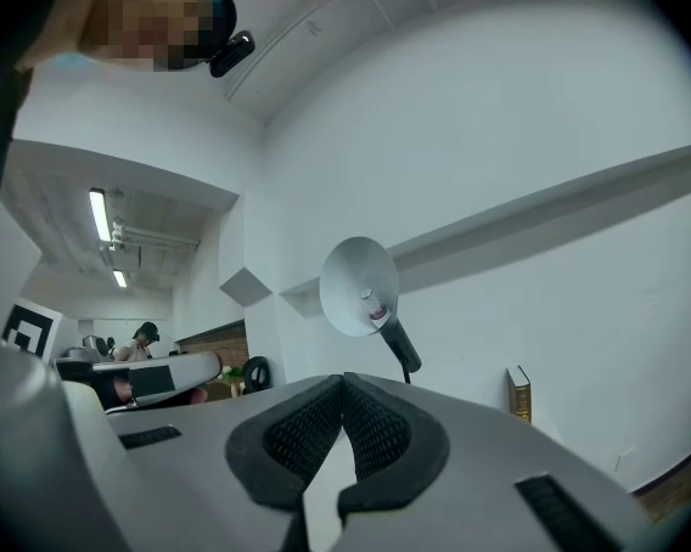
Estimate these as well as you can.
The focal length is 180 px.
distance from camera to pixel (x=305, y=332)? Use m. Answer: Roughly 1.00 m.
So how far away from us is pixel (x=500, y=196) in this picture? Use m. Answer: Pixel (x=500, y=196) sits about 0.42 m away.
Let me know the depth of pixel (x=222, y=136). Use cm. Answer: I'd say 101 cm.
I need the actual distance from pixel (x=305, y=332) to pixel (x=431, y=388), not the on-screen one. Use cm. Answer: Estimated: 70 cm.
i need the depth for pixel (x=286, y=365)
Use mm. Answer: Pixel (x=286, y=365) sits about 839 mm away.
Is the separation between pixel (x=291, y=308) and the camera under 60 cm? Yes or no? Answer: No
